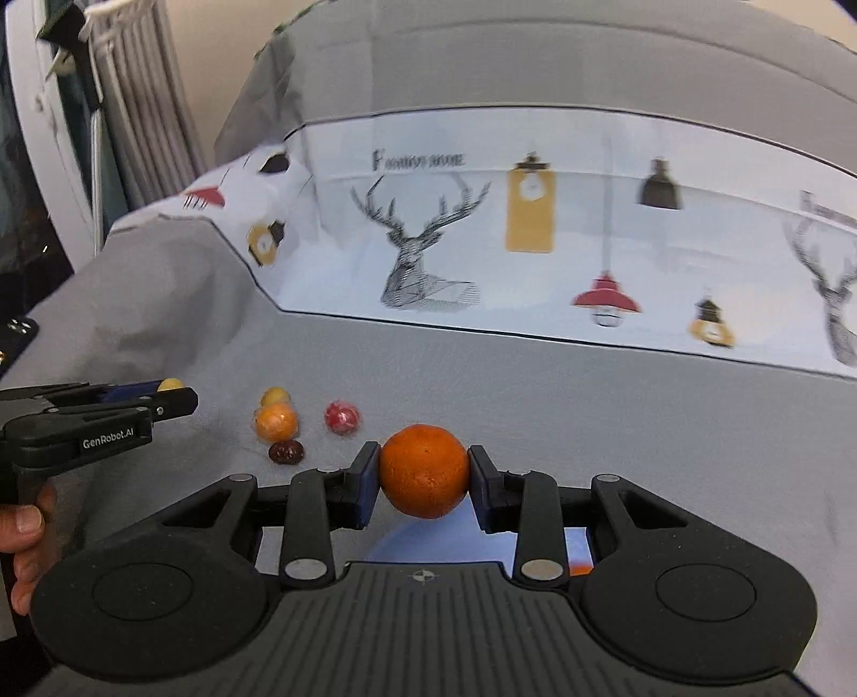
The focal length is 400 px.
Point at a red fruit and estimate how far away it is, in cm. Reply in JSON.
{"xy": [342, 416], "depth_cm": 34.6}
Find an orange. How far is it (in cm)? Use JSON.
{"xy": [423, 471], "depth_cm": 12.7}
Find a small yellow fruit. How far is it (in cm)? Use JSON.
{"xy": [275, 397], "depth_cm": 37.1}
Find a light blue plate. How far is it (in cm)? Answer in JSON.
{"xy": [439, 541], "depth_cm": 26.2}
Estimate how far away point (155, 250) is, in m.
0.371
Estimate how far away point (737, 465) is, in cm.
26.7
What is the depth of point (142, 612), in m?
0.039
